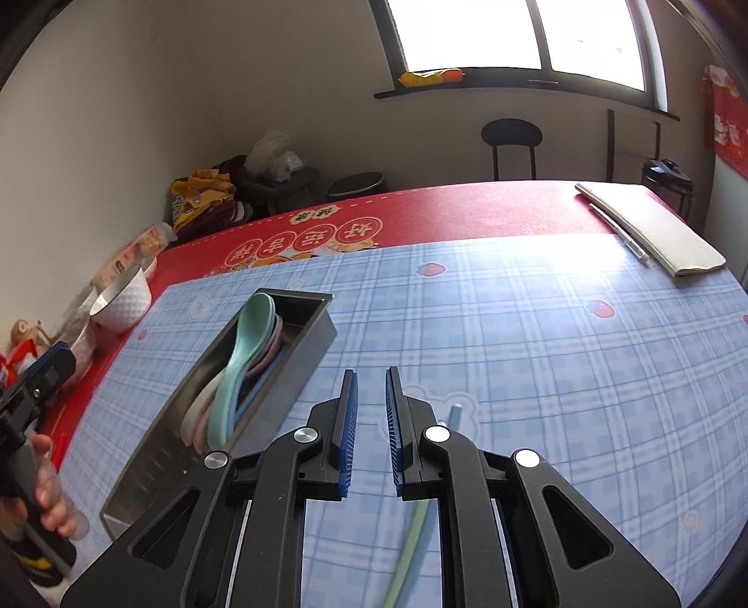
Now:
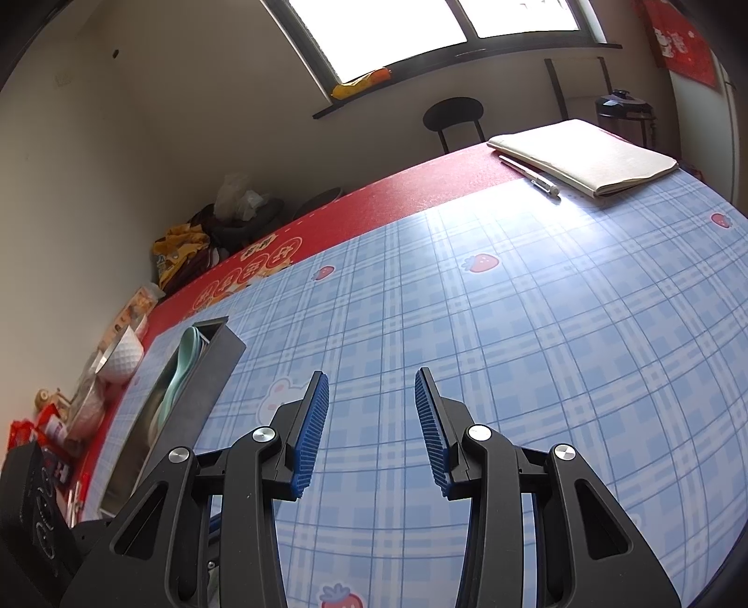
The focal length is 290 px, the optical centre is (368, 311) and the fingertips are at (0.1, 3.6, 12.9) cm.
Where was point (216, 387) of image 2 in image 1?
[299, 382]
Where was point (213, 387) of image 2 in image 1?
[297, 382]
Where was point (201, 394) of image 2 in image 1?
[286, 391]
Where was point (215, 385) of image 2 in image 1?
[299, 380]
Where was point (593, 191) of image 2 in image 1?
[675, 270]
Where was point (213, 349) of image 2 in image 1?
[310, 333]
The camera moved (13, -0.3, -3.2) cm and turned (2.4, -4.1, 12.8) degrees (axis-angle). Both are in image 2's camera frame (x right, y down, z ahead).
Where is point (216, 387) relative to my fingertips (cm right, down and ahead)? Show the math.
In image 1: (299, 382)
Lens distortion: too large to triangulate
Depth ≈ 25.5 cm
Right of the camera ≈ -15.3 cm
Down from the camera ≈ 7.7 cm
Offset = (right, down, depth) − fingertips = (-15.3, 7.7, 25.5) − (0.1, 3.6, 12.9) = (-15.4, 4.1, 12.6) cm
Between the fingers? no
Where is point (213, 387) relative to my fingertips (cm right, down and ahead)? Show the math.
In image 1: (297, 382)
Lens distortion: too large to triangulate
Depth ≈ 25.3 cm
Right of the camera ≈ -15.5 cm
Down from the camera ≈ 7.7 cm
Offset = (right, down, depth) − fingertips = (-15.5, 7.7, 25.3) − (0.1, 3.6, 12.9) = (-15.6, 4.1, 12.4) cm
Between the fingers? no
